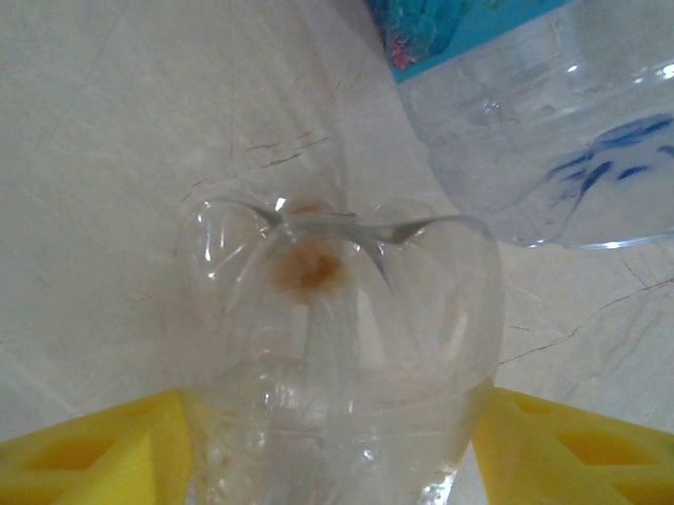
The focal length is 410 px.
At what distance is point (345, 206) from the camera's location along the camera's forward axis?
10.9cm

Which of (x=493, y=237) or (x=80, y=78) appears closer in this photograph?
(x=80, y=78)

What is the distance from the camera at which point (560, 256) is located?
0.121m

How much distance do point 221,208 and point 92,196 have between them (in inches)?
1.23

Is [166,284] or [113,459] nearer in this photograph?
[113,459]

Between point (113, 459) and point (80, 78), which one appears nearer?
point (113, 459)

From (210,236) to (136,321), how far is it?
1.22 inches

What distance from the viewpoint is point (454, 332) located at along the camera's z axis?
0.117 metres

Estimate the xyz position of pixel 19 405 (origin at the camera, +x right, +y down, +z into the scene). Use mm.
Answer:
(-85, 41, 111)

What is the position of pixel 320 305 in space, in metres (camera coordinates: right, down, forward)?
(-0.003, 0.013, 0.106)

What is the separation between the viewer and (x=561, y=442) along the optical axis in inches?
2.65

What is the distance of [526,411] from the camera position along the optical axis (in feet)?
0.253

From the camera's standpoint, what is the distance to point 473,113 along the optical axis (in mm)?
106

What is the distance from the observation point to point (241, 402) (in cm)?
9.3

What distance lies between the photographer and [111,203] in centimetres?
10.1

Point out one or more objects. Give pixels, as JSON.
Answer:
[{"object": "crushed clear bottle", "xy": [337, 316]}, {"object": "blue-labelled bottle", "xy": [548, 126]}]

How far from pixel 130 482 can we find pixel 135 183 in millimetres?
67

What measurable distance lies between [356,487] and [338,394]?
21mm
